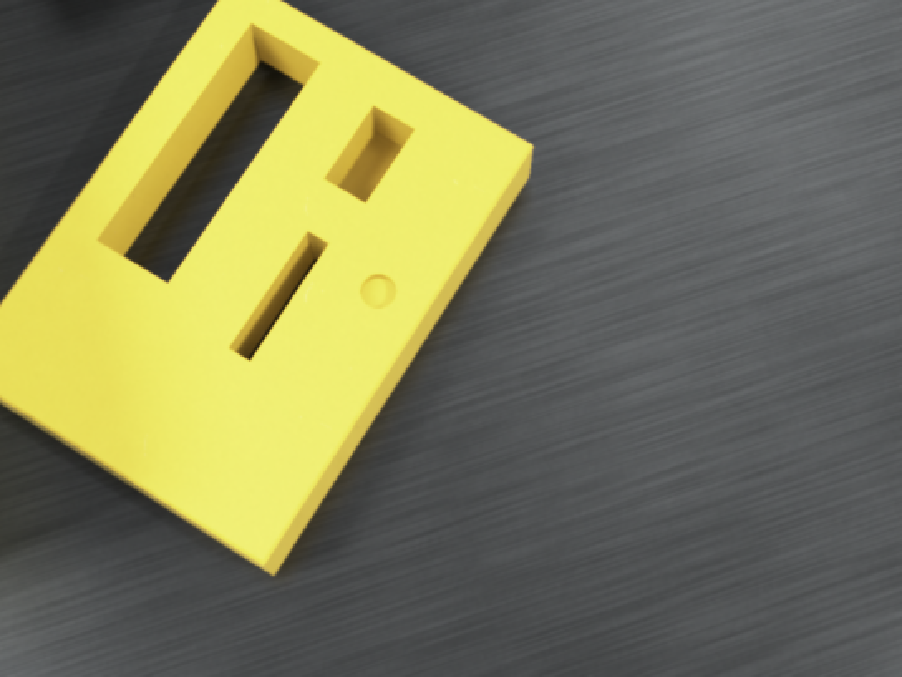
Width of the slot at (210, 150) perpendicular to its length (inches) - 0.6 inches
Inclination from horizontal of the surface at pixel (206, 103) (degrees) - 90 degrees
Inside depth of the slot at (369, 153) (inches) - 0.5 inches
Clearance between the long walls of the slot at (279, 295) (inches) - 0.2 inches
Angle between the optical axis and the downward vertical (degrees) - 14 degrees
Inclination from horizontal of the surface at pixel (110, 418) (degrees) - 0 degrees
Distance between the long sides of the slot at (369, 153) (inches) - 0.4 inches
